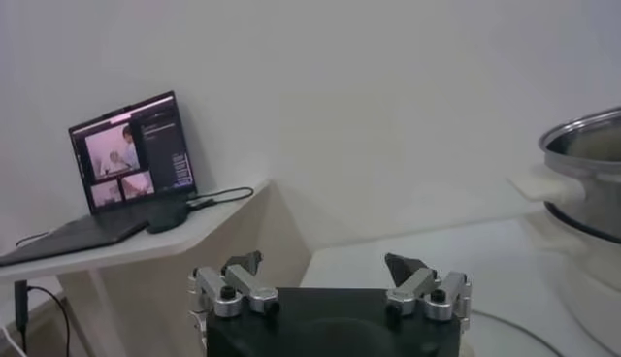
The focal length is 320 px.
Q: Which of point (x=180, y=14) and point (x=201, y=260) is the camera farther from?
A: Point (x=201, y=260).
Q: Which of point (x=211, y=85) and point (x=596, y=103) is the camera farther from?
A: Point (x=211, y=85).
Q: Which of point (x=97, y=207) and point (x=416, y=174) is the camera farther from?
A: Point (x=97, y=207).
Q: For the log: distance between point (x=596, y=103) and point (x=416, y=174)?
A: 337 millimetres.
Q: What's the z-distance of point (x=523, y=288) from the camera?
A: 459 millimetres.
Q: Give the 3D distance separating point (x=180, y=14) and point (x=97, y=207).
A: 550 millimetres.
